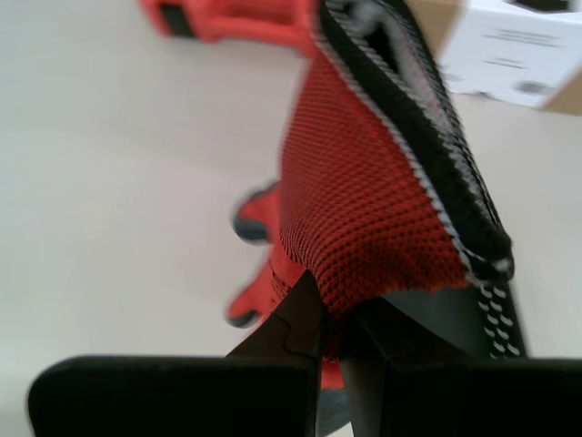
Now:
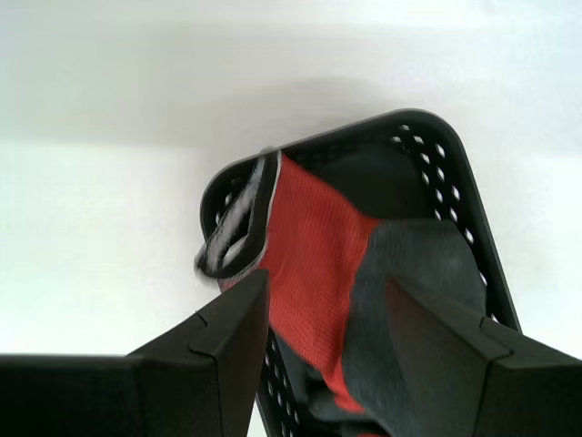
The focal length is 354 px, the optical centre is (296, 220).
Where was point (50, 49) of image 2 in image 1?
[269, 102]
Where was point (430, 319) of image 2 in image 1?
on the gripper
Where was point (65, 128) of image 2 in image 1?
[267, 148]
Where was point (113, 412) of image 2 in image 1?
on the gripper
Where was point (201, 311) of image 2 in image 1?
on the gripper
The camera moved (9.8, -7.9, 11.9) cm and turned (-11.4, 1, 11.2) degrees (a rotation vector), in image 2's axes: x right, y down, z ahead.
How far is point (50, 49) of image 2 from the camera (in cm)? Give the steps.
Same point in image 1: (269, 102)
Lens distortion: small
Without the rotation = (269, 102) rotated by (11.4, -1, -11.2) degrees = (228, 26)
Parallax in x = 228 - 50 = 178 px
Pixels from centre = 228 - 296 = -68 px
Depth = (focal length × move right - pixels from centre × move ahead) / parallax = (354 × 9.8 - (-68) × 11.9) / 178 = (3469.2 - (-809.2)) / 178 = 4278.4 / 178 = 24.0 cm
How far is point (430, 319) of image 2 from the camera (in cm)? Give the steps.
Same point in image 1: it moves with the camera, so can't triangulate
Estimated depth ≈ 7.5 cm
